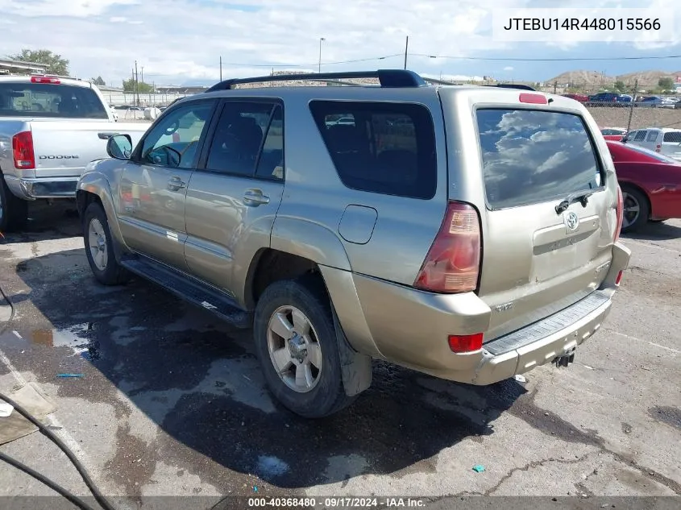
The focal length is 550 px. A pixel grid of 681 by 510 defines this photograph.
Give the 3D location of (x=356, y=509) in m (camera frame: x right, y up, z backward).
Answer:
(0.08, -1.24, -2.69)

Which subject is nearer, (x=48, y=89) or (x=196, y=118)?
(x=196, y=118)

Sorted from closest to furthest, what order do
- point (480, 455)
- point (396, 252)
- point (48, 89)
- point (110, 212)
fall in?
point (396, 252), point (480, 455), point (110, 212), point (48, 89)

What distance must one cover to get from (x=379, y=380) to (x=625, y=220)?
22.1 ft

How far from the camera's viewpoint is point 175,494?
2.74m

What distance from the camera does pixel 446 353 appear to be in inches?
102

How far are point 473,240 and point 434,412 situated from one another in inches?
57.1

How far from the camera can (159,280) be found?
4.45 metres

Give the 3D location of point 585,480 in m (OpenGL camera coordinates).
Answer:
(1.30, -1.20, -2.93)

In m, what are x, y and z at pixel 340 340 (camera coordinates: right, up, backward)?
(0.00, -0.47, -3.03)

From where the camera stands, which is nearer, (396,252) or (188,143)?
(396,252)

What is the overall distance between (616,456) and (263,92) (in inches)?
122

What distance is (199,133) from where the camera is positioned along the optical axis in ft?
13.8

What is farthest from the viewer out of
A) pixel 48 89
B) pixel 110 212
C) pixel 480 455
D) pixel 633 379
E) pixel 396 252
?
pixel 48 89

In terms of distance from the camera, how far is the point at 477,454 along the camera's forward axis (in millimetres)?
3131

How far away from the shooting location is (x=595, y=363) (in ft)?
14.1

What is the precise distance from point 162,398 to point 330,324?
134cm

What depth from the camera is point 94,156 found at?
707cm

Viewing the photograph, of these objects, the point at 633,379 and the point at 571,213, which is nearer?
the point at 571,213

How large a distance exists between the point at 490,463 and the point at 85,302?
395 cm

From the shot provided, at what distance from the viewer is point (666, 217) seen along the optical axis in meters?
8.54

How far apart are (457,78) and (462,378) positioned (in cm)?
285

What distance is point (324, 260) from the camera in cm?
296
